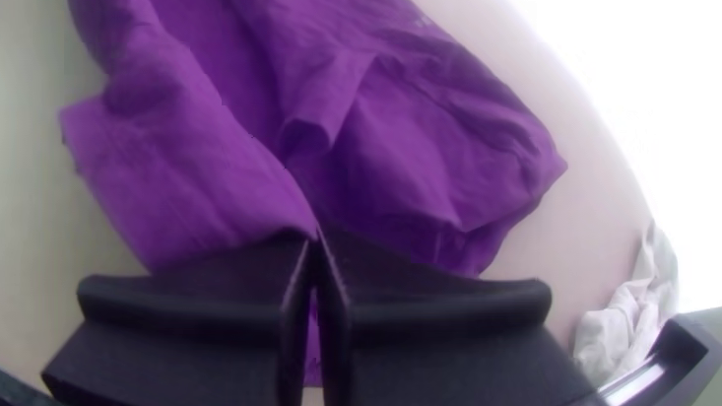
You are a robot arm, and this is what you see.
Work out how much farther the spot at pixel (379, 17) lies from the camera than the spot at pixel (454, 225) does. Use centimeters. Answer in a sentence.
Relative to the camera, the spot at pixel (379, 17) is deeper than the spot at pixel (454, 225) by 5.7 centimetres.
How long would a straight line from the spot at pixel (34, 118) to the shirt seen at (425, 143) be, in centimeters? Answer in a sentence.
Measured point to point, the spot at pixel (34, 118) and the shirt seen at (425, 143) are 27.8 centimetres apart.
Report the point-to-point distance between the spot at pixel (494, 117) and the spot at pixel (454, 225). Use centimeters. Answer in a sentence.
The distance of the spot at pixel (494, 117) from the spot at pixel (454, 225) is about 8.6 centimetres.
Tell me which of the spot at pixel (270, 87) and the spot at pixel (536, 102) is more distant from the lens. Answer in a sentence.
Looking at the spot at pixel (270, 87) and the spot at pixel (536, 102), the one further back is the spot at pixel (536, 102).
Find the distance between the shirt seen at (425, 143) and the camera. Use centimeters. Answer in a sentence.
The shirt seen at (425, 143) lies at roughly 20.1 centimetres from the camera.
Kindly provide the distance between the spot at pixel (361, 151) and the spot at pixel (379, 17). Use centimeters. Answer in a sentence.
The spot at pixel (379, 17) lies at a distance from the spot at pixel (361, 151) of about 13.4 centimetres.
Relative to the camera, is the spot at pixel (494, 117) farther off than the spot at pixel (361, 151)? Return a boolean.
True
